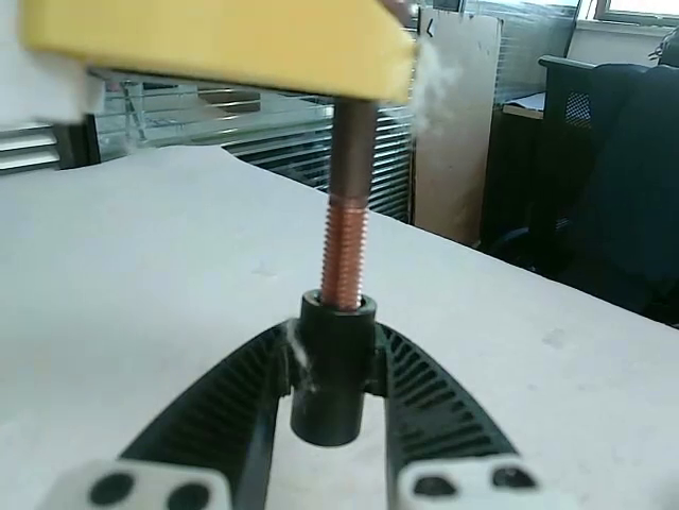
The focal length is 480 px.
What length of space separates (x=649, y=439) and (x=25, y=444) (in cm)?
35.5

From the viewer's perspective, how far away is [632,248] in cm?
44.1

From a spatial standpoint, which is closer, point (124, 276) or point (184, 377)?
point (184, 377)

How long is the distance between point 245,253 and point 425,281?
0.573 ft

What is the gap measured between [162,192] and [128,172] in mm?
93

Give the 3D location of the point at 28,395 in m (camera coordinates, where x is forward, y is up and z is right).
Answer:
(0.281, -0.082, -0.189)

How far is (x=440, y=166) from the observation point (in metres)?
1.268

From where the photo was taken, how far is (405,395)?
0.103 m

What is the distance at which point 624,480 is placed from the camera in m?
0.262

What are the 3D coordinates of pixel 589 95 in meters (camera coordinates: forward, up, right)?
(0.485, 0.161, 0.242)

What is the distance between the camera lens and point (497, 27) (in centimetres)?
126.0

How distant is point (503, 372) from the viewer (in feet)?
1.098

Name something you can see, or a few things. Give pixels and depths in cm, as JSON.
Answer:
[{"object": "sleeve", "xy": [331, 371], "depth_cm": 12.3}]

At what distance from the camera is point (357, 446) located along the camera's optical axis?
26.7 cm

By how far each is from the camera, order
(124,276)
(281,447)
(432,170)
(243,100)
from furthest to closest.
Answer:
(432,170), (243,100), (124,276), (281,447)

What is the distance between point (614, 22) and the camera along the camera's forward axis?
159.9 centimetres

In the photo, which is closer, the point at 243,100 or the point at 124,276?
the point at 124,276

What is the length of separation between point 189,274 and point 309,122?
0.657 m
